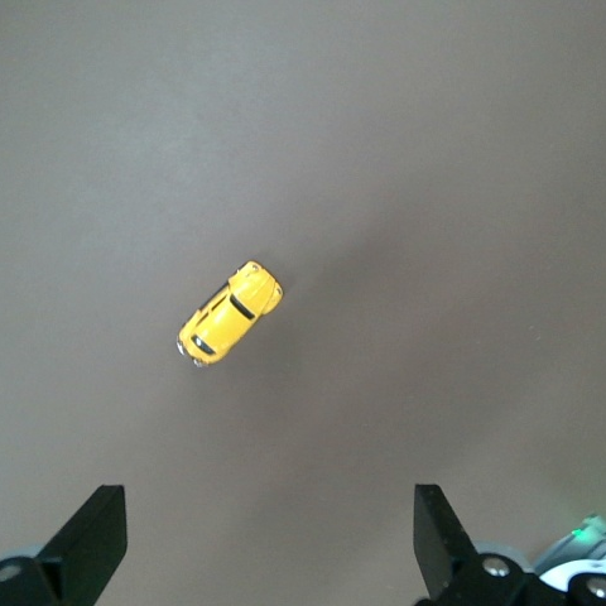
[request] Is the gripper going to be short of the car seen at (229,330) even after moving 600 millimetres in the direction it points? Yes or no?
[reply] no
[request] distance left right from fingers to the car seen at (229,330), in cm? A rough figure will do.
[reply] left: 6
